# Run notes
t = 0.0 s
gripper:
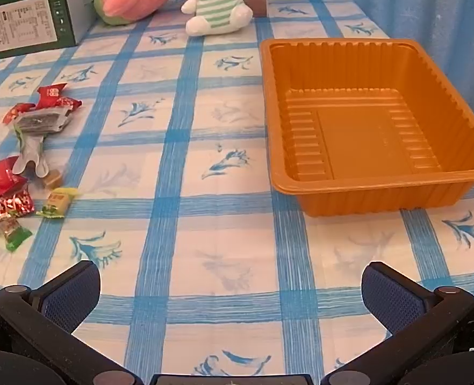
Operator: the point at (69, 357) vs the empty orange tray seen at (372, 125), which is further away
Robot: empty orange tray seen at (372, 125)
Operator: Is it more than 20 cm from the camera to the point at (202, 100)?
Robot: Yes.
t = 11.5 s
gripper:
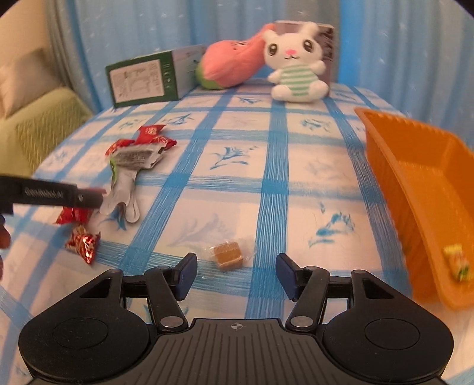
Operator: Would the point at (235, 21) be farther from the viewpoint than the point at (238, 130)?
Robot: Yes.
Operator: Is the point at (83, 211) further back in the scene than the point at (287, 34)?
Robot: No.
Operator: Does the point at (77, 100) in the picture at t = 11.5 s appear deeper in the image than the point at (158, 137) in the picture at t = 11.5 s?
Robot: Yes.
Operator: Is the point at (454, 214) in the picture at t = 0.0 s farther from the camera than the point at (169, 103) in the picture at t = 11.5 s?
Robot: No.
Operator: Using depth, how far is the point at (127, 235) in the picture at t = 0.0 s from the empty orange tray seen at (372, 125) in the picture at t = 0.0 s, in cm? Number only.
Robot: 30.8
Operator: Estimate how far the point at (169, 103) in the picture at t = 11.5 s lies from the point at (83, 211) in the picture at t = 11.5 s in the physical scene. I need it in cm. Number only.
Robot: 36.6
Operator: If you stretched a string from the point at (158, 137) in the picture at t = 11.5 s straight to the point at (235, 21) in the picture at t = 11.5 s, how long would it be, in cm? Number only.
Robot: 62.8
